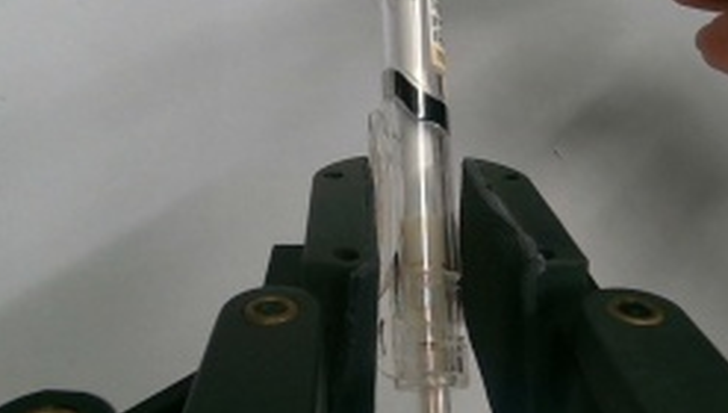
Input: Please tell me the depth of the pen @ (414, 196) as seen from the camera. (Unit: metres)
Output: about 0.097 metres
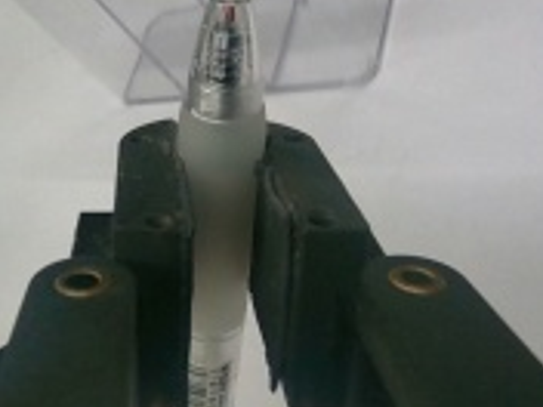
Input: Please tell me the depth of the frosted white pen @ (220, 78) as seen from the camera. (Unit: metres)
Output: about 0.088 metres
